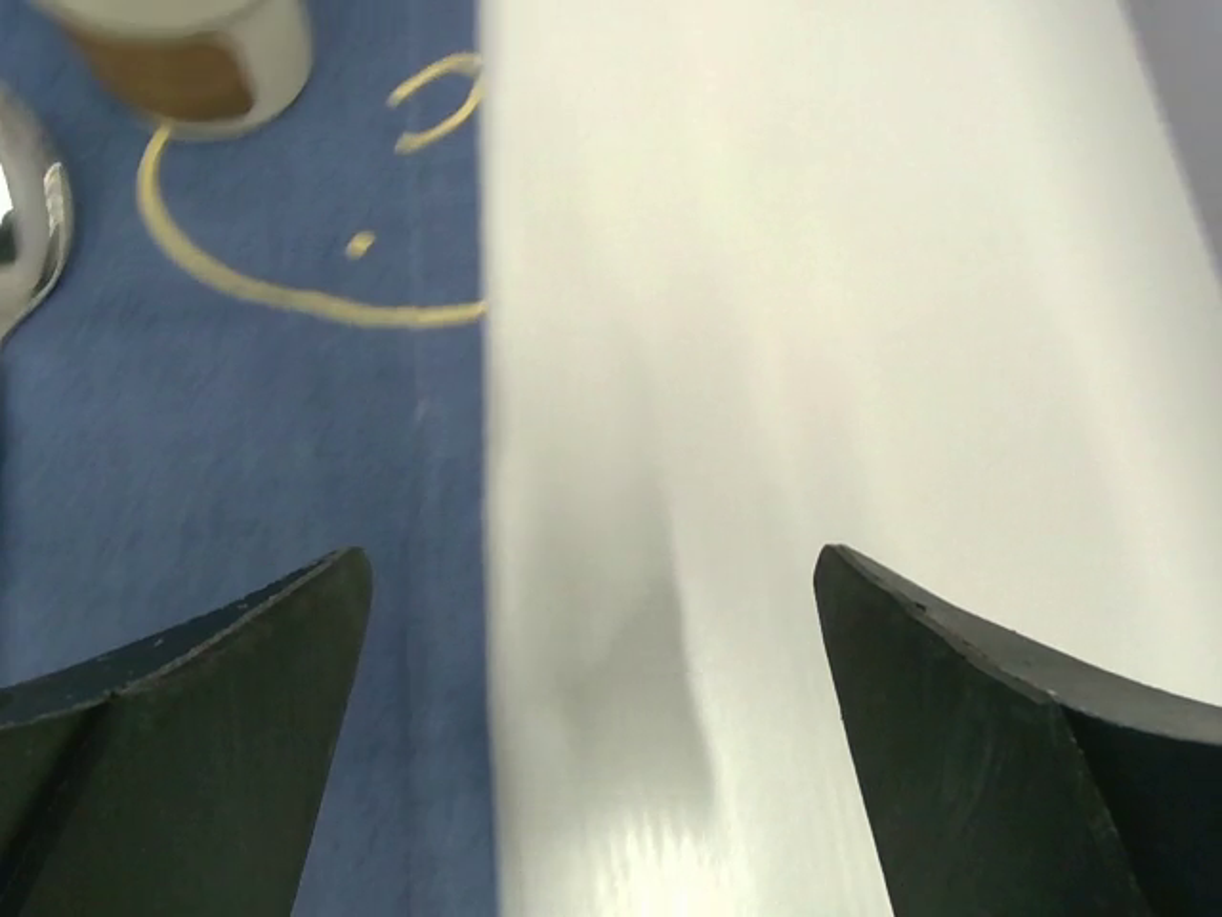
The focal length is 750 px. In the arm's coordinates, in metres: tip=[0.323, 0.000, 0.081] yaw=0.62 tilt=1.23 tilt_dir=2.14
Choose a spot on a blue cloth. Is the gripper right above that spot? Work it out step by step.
Blue cloth: pixel (201, 440)
Spot straight below the gripper: (565, 615)
Error right in the picture ≈ -0.101 m
Error up in the picture ≈ 0.044 m
Picture right, in the arm's axes = (cos(yaw), sin(yaw)) = (cos(0.62), sin(0.62)) = (0.814, 0.581)
Picture up, in the arm's axes = (-sin(yaw), cos(yaw)) = (-0.581, 0.814)
Move = error right × picture right + error up × picture up = -0.101 × (0.814, 0.581) + 0.044 × (-0.581, 0.814) = (-0.108, -0.023) m
Goal = tip + move = (0.323, 0.000) + (-0.108, -0.023) = (0.215, -0.023) m
Distance to move = √((-0.108)² + (-0.023)²) = 0.110 m
Lined up (within 0.02 m)? 0.110 ≥ 0.02, so no
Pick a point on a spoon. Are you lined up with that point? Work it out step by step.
Spoon: pixel (35, 195)
Spot straight below the gripper: (565, 615)
Error right in the picture ≈ -0.147 m
Error up in the picture ≈ 0.104 m
Picture right, in the arm's axes = (cos(yaw), sin(yaw)) = (cos(0.62), sin(0.62)) = (0.814, 0.581)
Picture up, in the arm's axes = (-sin(yaw), cos(yaw)) = (-0.581, 0.814)
Move = error right × picture right + error up × picture up = -0.147 × (0.814, 0.581) + 0.104 × (-0.581, 0.814) = (-0.180, -0.001) m
Goal = tip + move = (0.323, 0.000) + (-0.180, -0.001) = (0.143, -0.001) m
Distance to move = √((-0.180)² + (-0.001)²) = 0.180 m
Lined up (within 0.02 m)? 0.180 ≥ 0.02, so no
